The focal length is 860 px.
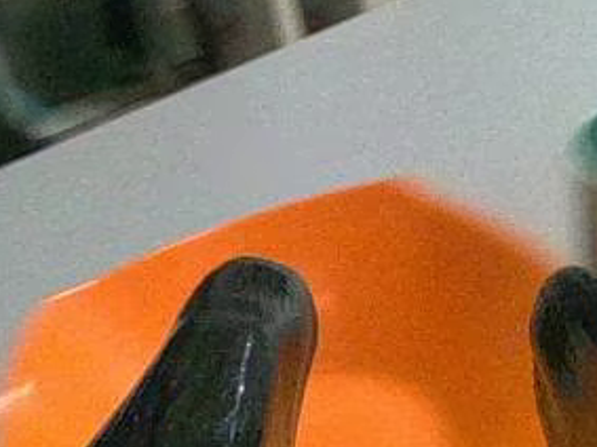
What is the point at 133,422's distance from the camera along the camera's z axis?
68 millimetres

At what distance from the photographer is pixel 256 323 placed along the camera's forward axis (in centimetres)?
8.0

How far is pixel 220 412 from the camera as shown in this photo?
0.067 meters

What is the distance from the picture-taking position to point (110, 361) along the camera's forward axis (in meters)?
0.301

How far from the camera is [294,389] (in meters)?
0.086

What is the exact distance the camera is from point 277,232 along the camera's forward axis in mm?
332

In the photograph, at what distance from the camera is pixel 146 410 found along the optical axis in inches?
2.72

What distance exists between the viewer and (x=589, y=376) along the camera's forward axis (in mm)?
81

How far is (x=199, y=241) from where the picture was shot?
33.0 cm
